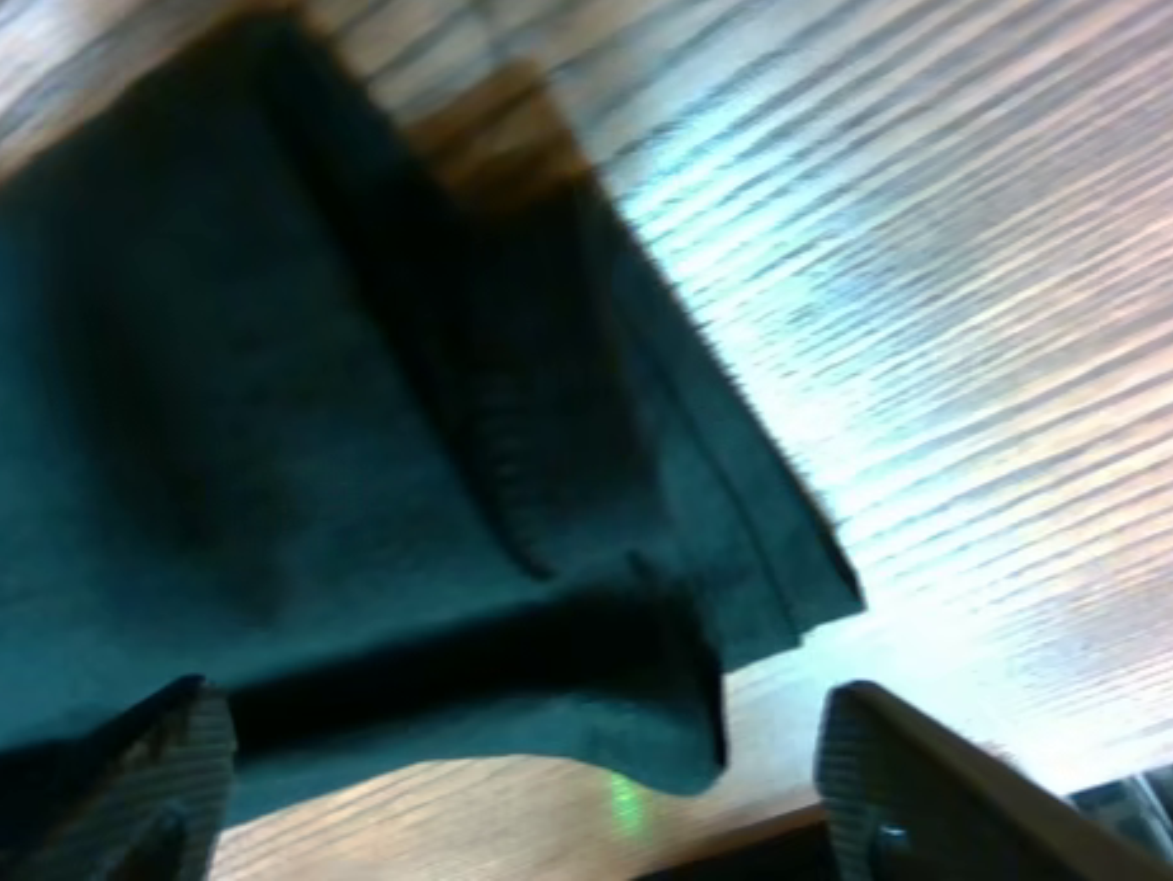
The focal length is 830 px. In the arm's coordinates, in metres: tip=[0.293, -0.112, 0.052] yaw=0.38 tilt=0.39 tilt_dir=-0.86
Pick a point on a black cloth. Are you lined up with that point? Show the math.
Black cloth: at (257, 425)
Where the gripper would land: (480, 400)
Offset right in the picture ≈ -0.036 m
Offset up in the picture ≈ -0.002 m
Picture right, in the arm's axes = (cos(yaw), sin(yaw)) = (cos(0.38), sin(0.38)) = (0.929, 0.371)
Picture up, in the arm's axes = (-sin(yaw), cos(yaw)) = (-0.371, 0.929)
Move = offset right × picture right + offset up × picture up = -0.036 × (0.929, 0.371) + (-0.002) × (-0.371, 0.929) = (-0.033, -0.015) m
Target = tip + move = (0.293, -0.112) + (-0.033, -0.015) = (0.260, -0.127) m
Length of the move = √((-0.033)² + (-0.015)²) = 0.036 m
Lined up (within 0.02 m)? 0.036 ≥ 0.02, so no
